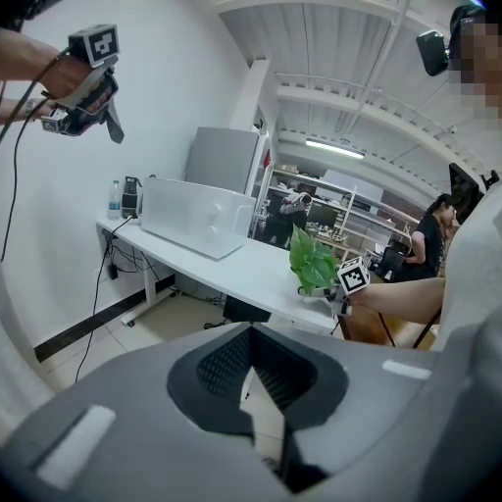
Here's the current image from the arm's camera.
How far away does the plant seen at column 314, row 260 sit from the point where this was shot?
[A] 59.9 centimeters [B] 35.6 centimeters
B

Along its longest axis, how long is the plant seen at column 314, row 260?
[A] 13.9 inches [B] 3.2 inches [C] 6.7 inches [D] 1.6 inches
C

